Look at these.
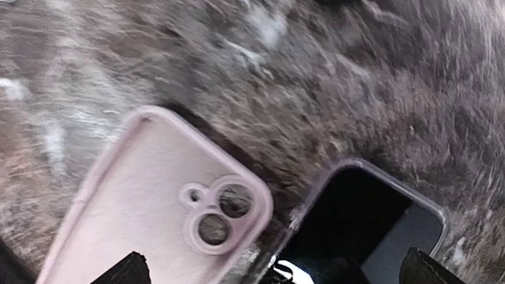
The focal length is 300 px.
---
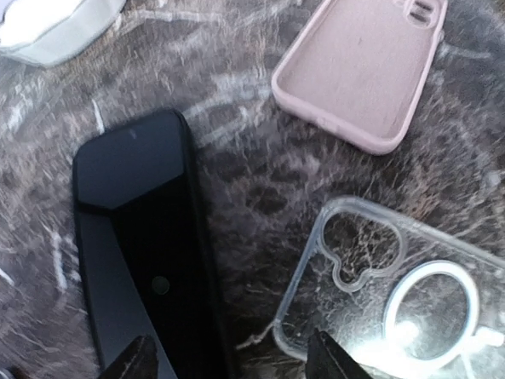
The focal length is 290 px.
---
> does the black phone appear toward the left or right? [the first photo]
Right.
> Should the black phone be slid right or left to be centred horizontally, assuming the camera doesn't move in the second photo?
Right.
